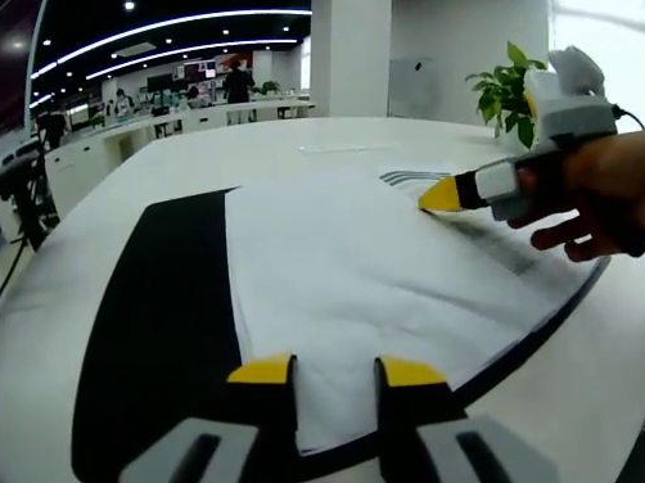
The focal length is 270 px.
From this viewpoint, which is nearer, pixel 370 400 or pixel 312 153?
pixel 370 400

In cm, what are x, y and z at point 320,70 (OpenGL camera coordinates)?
(-4.1, 187.4, -253.8)

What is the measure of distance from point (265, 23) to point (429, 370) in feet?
23.023

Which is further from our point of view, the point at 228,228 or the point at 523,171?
the point at 228,228

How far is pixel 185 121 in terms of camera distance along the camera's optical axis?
1.885 metres

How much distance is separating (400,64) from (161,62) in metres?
5.705

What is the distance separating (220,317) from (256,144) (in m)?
0.507

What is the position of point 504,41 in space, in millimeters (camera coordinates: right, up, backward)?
(1772, 1980, -1654)

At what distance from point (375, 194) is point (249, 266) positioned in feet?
0.530

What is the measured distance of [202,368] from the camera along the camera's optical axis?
11.9 cm

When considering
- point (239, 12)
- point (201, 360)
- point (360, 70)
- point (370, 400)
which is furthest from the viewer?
point (239, 12)

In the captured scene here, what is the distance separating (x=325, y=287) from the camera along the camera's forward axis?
0.555 feet

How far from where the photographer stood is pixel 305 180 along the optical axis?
1.102 feet

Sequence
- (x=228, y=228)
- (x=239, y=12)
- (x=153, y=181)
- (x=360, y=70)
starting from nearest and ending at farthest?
(x=228, y=228), (x=153, y=181), (x=360, y=70), (x=239, y=12)

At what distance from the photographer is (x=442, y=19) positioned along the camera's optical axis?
7.285ft

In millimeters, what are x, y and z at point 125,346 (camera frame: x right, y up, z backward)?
(-120, -64, -123)

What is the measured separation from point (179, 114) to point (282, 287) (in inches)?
92.15

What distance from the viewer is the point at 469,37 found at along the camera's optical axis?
2006mm

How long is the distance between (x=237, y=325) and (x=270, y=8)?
214.10 inches

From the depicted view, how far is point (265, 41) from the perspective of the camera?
527.9cm

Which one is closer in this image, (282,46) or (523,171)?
(523,171)

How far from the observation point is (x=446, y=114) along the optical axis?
105.21 inches

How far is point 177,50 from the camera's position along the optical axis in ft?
15.036
